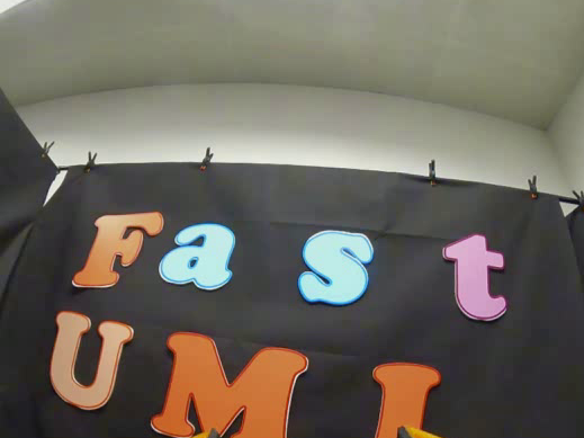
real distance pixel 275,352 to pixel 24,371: 722 millimeters
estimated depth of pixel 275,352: 699 millimeters
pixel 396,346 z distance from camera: 690 millimeters
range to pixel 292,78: 2233 millimeters
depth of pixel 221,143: 1985 millimeters
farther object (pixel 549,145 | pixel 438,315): Pixel 549,145
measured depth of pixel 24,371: 735 millimeters
